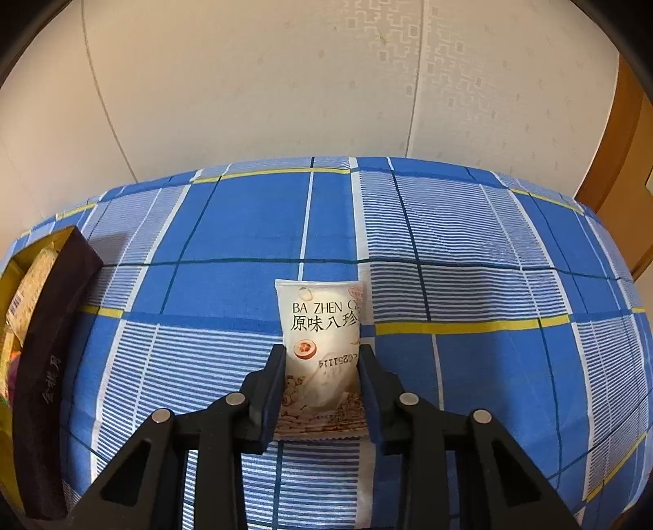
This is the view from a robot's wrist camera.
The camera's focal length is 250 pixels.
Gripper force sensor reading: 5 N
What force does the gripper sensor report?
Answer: 5 N
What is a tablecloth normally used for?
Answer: A tablecloth is normally used to cover and protect the surface of a table.
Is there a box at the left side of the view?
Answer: Yes, a dark box stands at the left side.
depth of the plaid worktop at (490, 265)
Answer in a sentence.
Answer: The camera depth at the plaid worktop at (490, 265) is 15.7 centimeters.
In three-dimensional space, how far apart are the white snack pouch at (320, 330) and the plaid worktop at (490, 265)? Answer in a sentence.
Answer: Taking depth into account, the white snack pouch at (320, 330) and the plaid worktop at (490, 265) are 13.6 centimeters apart.
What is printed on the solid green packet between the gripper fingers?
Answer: The packet between the gripper fingers is not green but whitish, and its printing includes the words "Original Honey".
